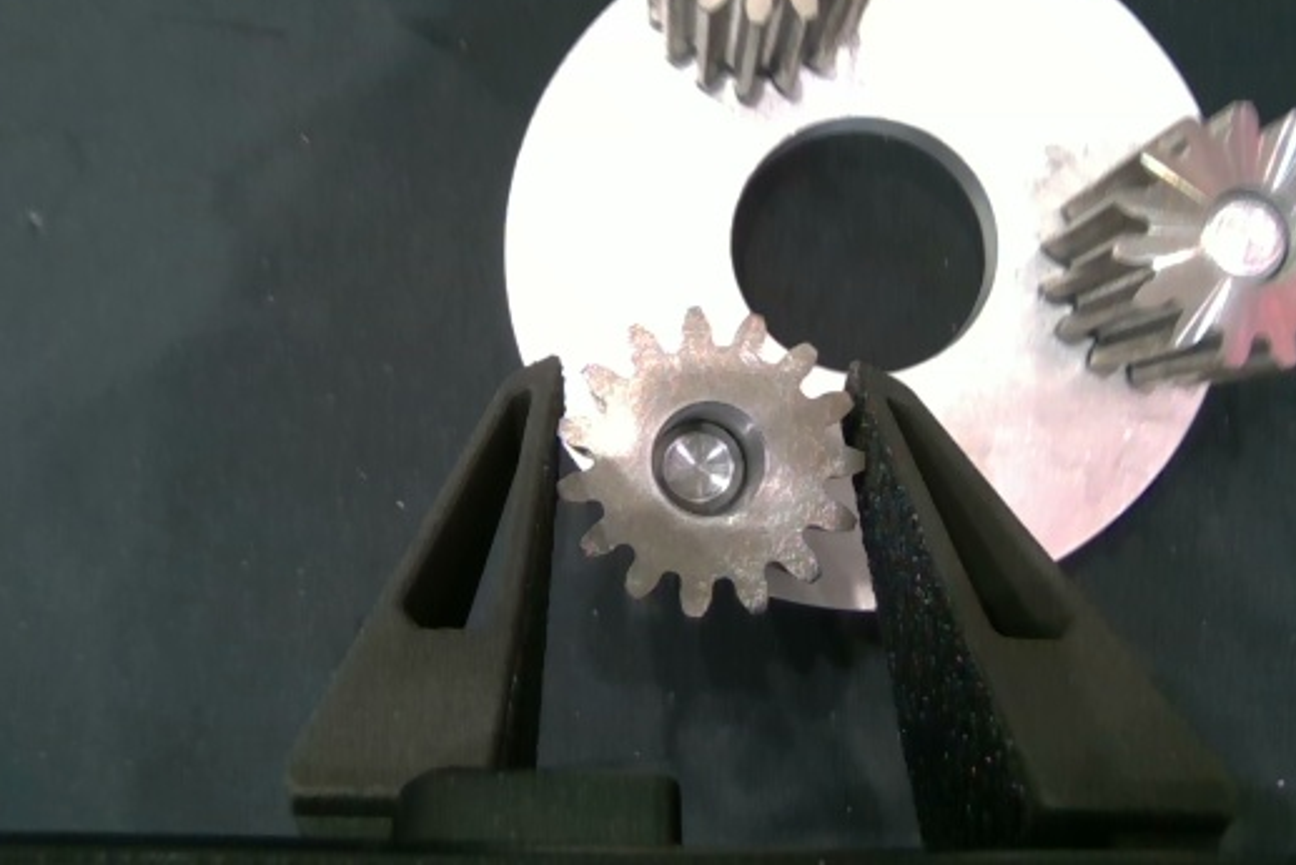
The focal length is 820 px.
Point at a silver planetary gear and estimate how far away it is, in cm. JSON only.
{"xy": [753, 16], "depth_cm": 14.3}
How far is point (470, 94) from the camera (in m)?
0.173
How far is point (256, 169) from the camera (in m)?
0.172
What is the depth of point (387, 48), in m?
0.174
